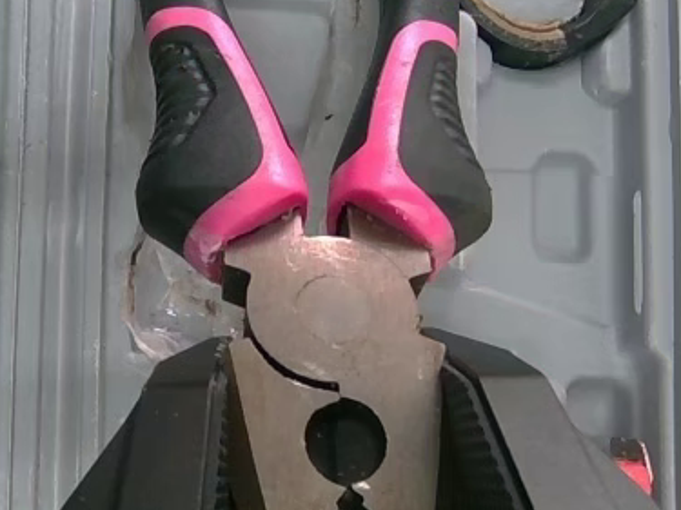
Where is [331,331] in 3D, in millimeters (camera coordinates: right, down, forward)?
(-1, 9, 87)

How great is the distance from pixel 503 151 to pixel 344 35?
44 millimetres

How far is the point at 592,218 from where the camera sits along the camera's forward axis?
0.169 meters

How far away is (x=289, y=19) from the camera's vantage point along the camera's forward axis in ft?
0.518

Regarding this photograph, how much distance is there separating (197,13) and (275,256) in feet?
0.135

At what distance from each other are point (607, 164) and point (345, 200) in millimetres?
96

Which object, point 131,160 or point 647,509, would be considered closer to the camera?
point 647,509

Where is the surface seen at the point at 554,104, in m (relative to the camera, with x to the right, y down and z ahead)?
(0.048, -0.034, 0.169)

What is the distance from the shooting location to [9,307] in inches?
4.94

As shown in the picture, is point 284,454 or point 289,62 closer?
point 284,454

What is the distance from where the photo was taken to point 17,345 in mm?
125

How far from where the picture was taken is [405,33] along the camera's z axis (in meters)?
0.112

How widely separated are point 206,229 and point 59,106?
0.056 m

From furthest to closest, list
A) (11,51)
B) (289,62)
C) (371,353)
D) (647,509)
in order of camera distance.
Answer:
1. (289,62)
2. (11,51)
3. (371,353)
4. (647,509)

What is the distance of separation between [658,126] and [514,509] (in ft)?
0.410

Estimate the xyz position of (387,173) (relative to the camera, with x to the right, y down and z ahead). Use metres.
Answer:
(0.006, -0.011, 0.096)

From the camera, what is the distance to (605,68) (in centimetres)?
16.9

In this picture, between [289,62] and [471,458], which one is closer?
[471,458]

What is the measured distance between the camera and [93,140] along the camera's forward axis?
131mm

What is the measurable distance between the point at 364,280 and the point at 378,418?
0.059 feet

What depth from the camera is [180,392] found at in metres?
0.073

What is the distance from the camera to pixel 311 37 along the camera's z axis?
0.519 ft

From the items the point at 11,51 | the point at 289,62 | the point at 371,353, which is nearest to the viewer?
the point at 371,353
